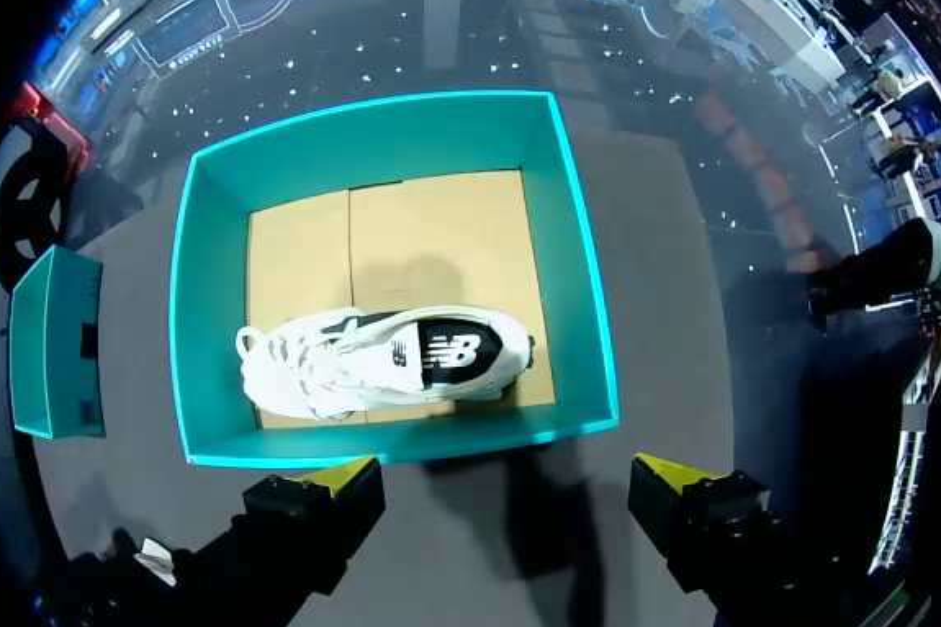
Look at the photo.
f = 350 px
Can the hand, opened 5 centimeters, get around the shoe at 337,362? No
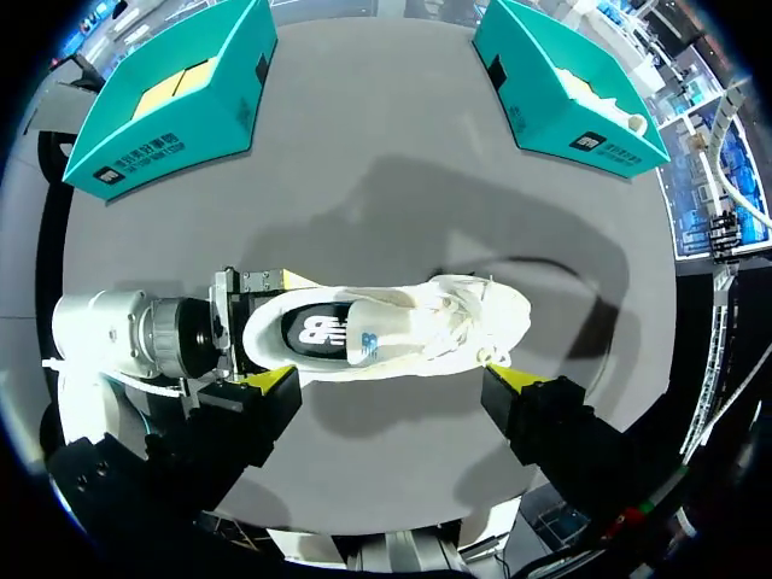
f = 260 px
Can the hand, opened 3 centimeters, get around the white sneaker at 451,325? No
